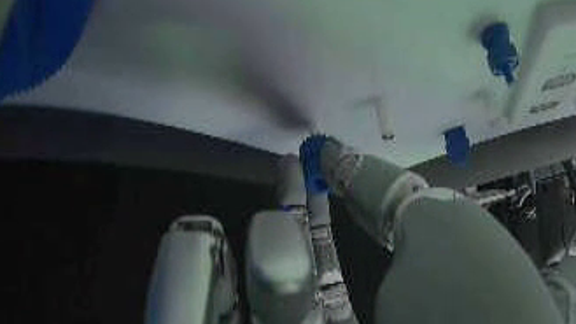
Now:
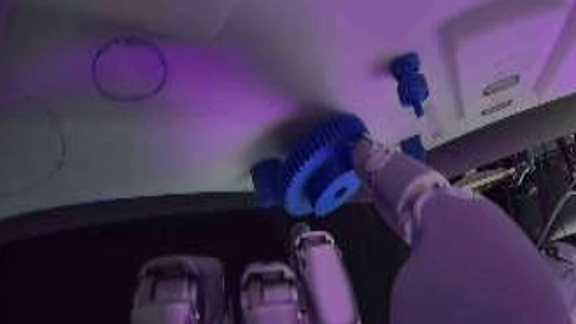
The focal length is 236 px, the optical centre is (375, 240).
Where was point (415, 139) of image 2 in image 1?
[460, 129]
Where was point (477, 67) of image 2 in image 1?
[550, 56]
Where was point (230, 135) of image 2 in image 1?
[301, 61]
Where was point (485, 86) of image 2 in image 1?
[547, 80]
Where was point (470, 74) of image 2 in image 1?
[542, 62]
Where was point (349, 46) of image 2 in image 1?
out of view
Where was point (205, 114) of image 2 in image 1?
[291, 14]
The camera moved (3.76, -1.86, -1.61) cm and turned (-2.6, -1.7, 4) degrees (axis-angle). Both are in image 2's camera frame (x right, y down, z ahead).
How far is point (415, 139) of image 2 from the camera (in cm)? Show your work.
In image 1: (460, 129)
Lens distortion: too large to triangulate
Estimated depth ≈ 18.9 cm
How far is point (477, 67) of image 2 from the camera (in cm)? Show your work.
In image 1: (550, 56)
Lens distortion: too large to triangulate
Estimated depth ≈ 9.7 cm
